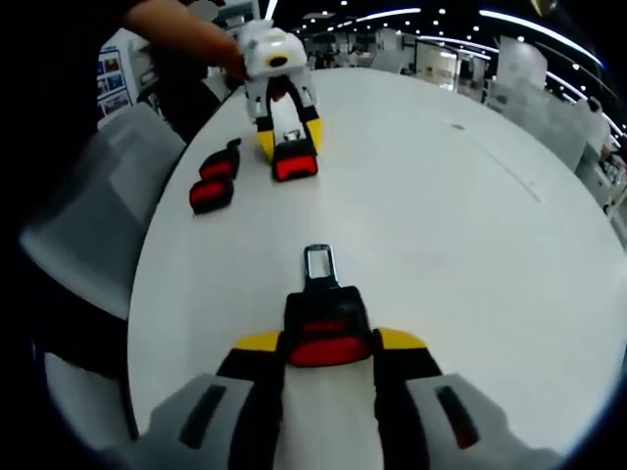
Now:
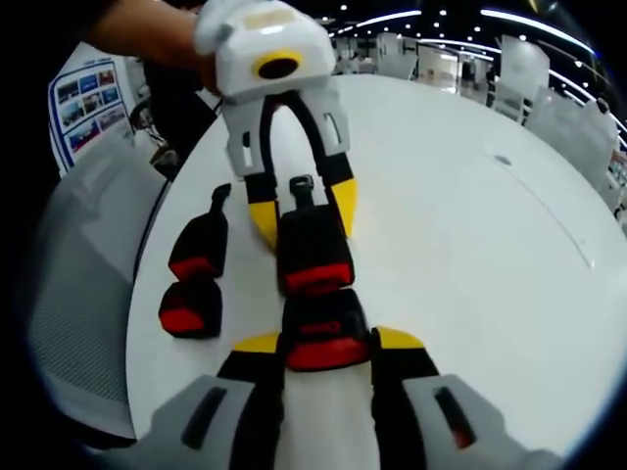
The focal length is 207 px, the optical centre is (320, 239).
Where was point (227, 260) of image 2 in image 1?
[239, 173]
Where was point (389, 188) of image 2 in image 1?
[352, 135]
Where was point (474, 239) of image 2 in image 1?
[411, 160]
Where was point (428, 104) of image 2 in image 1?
[407, 91]
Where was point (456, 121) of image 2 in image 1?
[427, 103]
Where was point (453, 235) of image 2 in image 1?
[393, 157]
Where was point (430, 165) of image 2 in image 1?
[388, 126]
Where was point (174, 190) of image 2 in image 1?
[193, 148]
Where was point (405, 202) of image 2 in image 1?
[362, 142]
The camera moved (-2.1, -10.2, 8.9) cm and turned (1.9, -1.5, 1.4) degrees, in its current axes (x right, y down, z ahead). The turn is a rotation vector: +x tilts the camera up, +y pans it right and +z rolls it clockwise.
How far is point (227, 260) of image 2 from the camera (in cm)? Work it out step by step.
In image 1: (239, 173)
Lens distortion: too large to triangulate
Depth by eye ≈ 18.1 cm
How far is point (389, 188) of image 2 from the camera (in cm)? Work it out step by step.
In image 1: (352, 135)
Lens distortion: too large to triangulate
Depth by eye ≈ 21.9 cm
